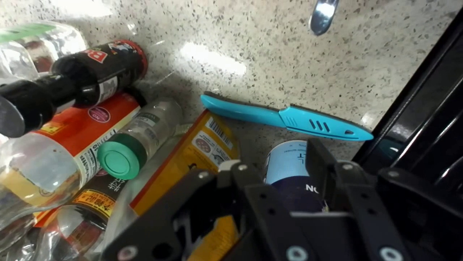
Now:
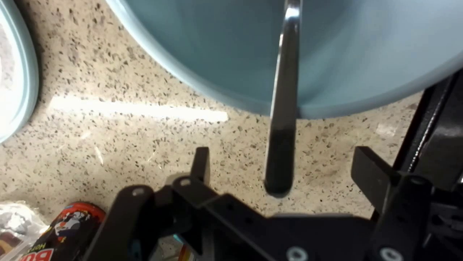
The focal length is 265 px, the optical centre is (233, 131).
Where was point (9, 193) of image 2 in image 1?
[68, 15]
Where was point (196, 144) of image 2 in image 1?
[253, 5]
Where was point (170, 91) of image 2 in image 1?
out of view
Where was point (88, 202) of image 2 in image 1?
[136, 44]
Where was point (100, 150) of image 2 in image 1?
out of view
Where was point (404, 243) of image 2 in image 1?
on the gripper
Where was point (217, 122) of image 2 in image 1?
out of view
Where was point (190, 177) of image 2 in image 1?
on the gripper
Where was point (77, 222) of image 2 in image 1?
[126, 48]
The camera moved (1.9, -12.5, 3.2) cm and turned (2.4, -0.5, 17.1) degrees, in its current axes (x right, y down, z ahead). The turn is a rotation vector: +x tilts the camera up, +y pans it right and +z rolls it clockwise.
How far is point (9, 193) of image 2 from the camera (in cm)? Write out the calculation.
In image 1: (68, 15)
Lens distortion: small
With the camera's turn undone = (68, 15) rotated by (-2.4, 0.5, -17.1) degrees = (49, 80)
Shift in y = 80 - 193 = -113 px
Pixels from centre = 80 - 131 = -51 px
Depth = (focal length × move down - pixels from centre × move ahead) / shift = (265 × (-12.5) - (-51) × 3.2) / (-113) = (-3312.5 - (-163.2)) / (-113) = -3149.3 / (-113) = 27.9 cm
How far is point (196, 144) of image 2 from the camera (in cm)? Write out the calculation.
In image 1: (253, 5)
Lens distortion: small
With the camera's turn undone = (253, 5) rotated by (-2.4, 0.5, -17.1) degrees = (219, 18)
Shift in y = 18 - 144 = -126 px
Pixels from centre = 18 - 131 = -113 px
Depth = (focal length × move down - pixels from centre × move ahead) / shift = (265 × (-12.5) - (-113) × 3.2) / (-126) = (-3312.5 - (-361.6)) / (-126) = -2950.9 / (-126) = 23.4 cm
